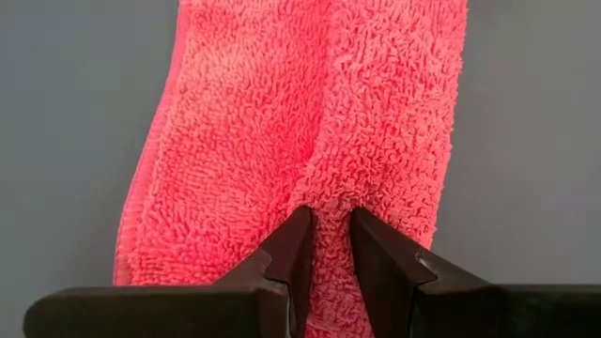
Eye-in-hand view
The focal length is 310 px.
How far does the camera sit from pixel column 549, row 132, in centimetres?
I'd estimate 13.4 centimetres.
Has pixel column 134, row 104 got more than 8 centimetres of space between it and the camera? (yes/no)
yes
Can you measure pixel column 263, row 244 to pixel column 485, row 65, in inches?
Around 5.0 inches.
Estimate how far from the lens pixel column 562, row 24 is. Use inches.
It's roughly 5.7 inches from the lens.
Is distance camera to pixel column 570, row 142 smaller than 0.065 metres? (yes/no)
no
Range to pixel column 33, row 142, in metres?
Somewhere near 0.100 metres.
